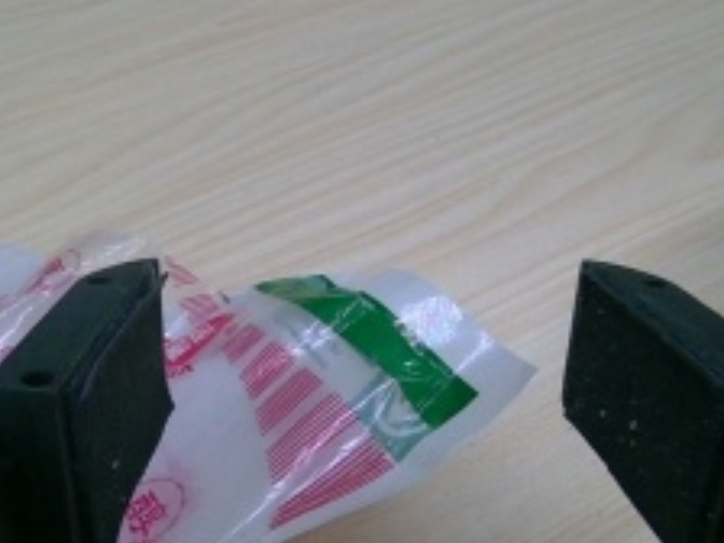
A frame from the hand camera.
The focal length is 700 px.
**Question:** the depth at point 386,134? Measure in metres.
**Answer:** Approximately 0.284 metres.

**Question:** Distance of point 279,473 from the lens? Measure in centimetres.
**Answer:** Approximately 13.4 centimetres.

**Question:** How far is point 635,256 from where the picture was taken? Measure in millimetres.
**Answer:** Approximately 241 millimetres.

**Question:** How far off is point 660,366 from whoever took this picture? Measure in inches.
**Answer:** Approximately 3.4 inches.

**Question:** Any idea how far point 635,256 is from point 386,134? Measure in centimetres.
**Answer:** Approximately 10.5 centimetres.

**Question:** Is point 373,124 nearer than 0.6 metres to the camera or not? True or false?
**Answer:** True.

